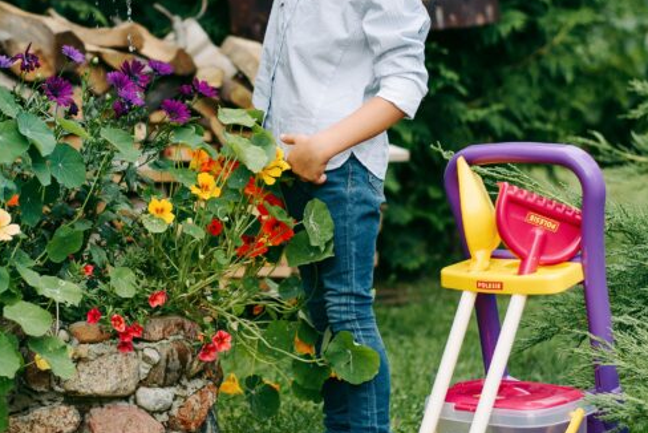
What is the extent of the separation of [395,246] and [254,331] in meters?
2.32

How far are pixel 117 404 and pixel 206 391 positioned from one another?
23 centimetres

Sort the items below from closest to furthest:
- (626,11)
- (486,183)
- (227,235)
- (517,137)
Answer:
(227,235)
(486,183)
(517,137)
(626,11)

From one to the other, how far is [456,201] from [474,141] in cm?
261

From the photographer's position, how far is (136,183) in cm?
285

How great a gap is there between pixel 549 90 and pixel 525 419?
3.29m

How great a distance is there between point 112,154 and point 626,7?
4.36 meters

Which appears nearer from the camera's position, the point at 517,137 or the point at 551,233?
the point at 551,233

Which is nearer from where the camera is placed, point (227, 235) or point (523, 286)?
point (523, 286)

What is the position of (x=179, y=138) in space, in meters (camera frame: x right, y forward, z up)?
(-0.33, 2.75, 0.18)

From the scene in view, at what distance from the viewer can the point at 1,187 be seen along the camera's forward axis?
2.55m

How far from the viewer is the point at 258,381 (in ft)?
9.59

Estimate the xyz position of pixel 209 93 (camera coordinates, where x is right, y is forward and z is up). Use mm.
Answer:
(-270, 2818, 289)

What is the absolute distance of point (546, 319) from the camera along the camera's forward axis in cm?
312

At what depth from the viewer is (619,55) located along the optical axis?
6179 mm

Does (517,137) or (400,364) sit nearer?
(400,364)

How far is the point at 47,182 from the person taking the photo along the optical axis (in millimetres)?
2549

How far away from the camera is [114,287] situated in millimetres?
2585

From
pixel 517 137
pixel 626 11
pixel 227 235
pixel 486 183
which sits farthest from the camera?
pixel 626 11

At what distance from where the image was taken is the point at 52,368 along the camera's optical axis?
2470 mm

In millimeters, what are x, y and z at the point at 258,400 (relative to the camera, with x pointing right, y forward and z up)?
(-160, 2920, -443)

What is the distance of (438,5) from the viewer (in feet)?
14.7

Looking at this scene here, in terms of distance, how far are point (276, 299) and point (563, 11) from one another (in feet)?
9.60
